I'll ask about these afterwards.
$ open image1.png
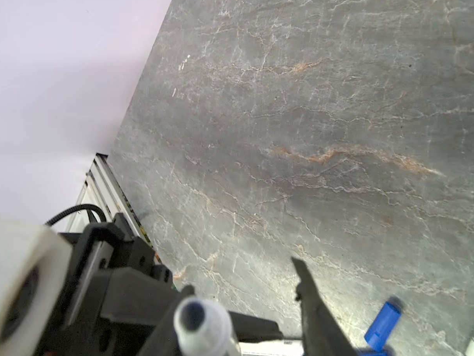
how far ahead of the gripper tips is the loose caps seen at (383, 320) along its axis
68 mm
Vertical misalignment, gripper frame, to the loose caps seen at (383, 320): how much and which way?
121 mm down
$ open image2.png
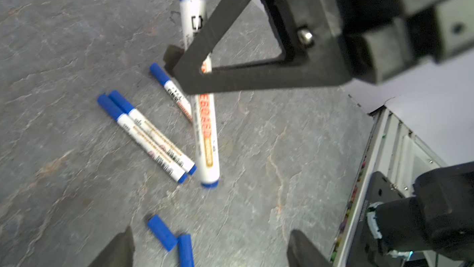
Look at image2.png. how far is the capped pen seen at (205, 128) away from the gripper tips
58 mm
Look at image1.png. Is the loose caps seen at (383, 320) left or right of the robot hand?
Right
